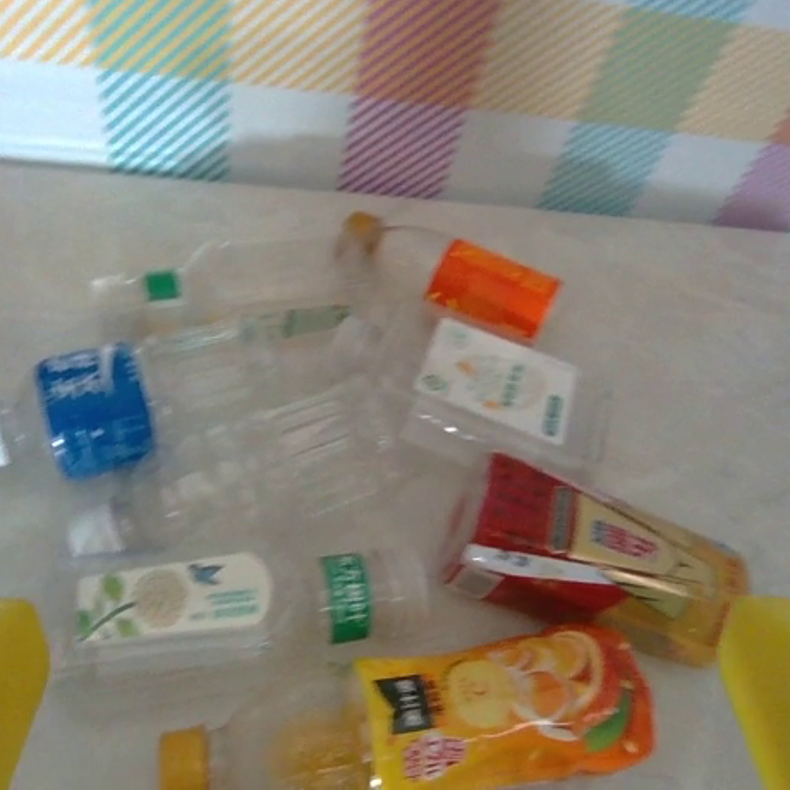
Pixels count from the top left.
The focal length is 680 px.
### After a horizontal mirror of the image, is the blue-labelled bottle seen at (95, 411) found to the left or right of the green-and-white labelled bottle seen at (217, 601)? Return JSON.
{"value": "right"}

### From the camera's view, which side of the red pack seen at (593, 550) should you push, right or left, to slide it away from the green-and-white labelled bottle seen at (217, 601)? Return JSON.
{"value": "left"}

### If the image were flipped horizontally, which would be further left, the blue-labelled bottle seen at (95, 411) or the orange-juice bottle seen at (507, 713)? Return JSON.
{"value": "the orange-juice bottle"}

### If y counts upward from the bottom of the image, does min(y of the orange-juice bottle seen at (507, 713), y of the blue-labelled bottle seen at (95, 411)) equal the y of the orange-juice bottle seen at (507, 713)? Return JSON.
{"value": "yes"}

